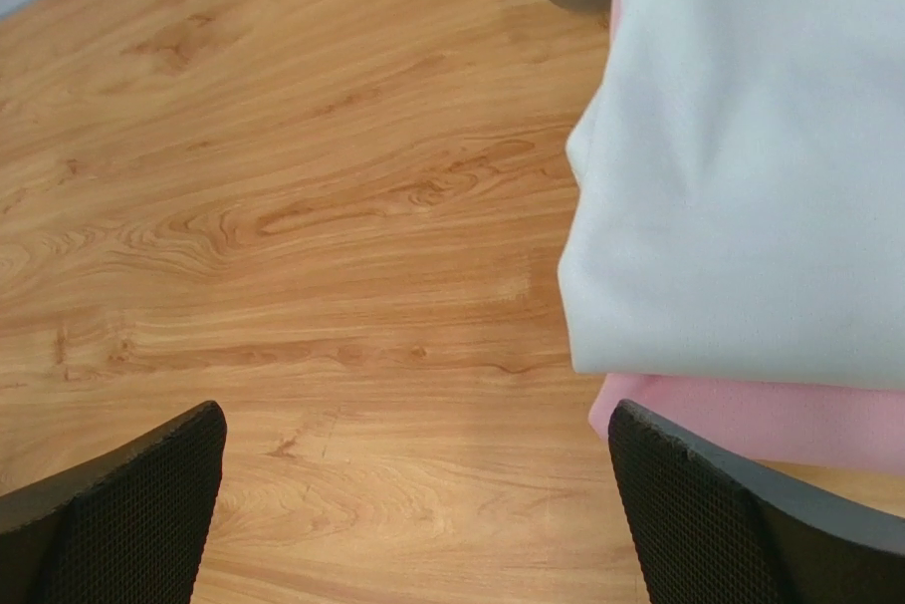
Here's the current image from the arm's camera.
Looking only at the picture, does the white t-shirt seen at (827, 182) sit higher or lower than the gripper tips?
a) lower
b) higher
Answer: b
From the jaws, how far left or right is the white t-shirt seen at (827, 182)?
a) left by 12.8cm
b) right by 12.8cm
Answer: b
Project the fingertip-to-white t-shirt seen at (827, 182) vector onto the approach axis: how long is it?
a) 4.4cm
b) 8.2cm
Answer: b
